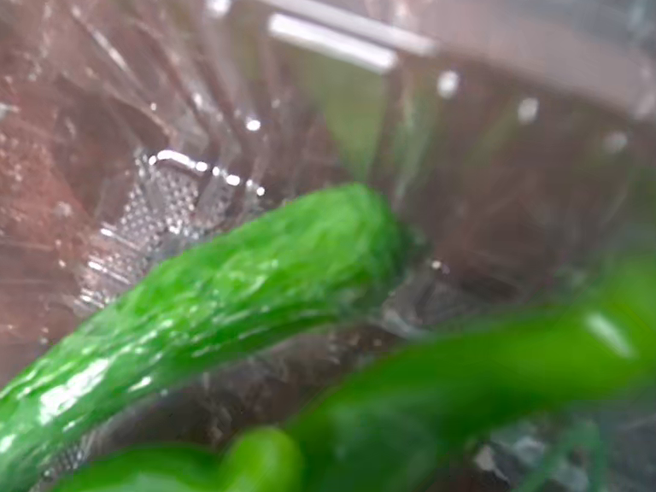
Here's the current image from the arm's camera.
The distance from the camera to the point at (308, 312) comes out to 0.083 m.
The point at (197, 152) is at a depth of 0.101 m.
The camera is separated from the point at (131, 104) by 0.102 m.
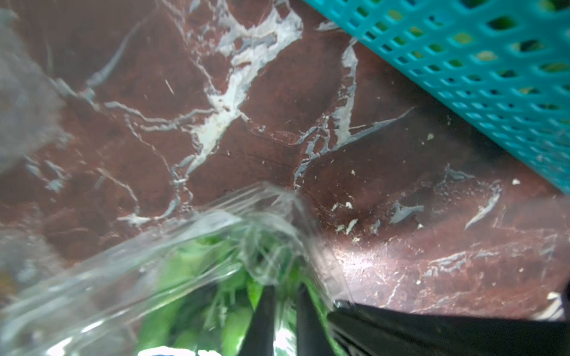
The distance from the camera to the point at (368, 79) comes out to 0.127 m.
The point at (354, 61) is at a depth of 0.125 m.
The camera is separated from the point at (413, 136) by 0.134 m.
